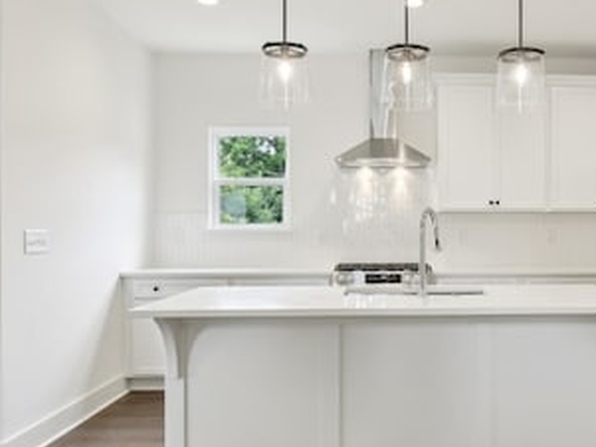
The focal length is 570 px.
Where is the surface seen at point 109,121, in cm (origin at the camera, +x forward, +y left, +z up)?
(436, 130, 74)

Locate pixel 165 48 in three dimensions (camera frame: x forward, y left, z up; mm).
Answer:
(5048, 1071, 1490)

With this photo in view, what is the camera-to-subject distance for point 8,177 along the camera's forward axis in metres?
3.24

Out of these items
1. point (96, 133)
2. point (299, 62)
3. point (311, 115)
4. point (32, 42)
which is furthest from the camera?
point (311, 115)

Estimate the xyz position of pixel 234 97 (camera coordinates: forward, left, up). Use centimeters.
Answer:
(512, 51, 111)

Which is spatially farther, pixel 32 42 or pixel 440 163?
pixel 440 163

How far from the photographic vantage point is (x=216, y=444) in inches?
106

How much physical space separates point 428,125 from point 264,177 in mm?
1523

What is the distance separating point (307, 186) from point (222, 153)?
0.81 m

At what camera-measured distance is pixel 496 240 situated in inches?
188

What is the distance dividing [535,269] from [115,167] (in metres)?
3.30

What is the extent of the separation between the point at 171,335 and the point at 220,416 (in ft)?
1.44

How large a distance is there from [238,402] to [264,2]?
2.56m

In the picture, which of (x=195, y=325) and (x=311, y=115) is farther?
(x=311, y=115)

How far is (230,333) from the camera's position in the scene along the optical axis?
266 cm

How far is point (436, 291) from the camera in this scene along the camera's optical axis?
2827mm

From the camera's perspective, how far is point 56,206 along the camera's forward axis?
12.0 feet

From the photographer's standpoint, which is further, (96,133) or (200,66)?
(200,66)

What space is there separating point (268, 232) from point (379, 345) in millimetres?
2643

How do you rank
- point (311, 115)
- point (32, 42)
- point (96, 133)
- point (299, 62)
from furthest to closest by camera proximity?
point (311, 115), point (96, 133), point (32, 42), point (299, 62)

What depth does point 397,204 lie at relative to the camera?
4.87 metres

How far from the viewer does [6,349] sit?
324cm

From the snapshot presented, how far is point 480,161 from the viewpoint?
453 centimetres
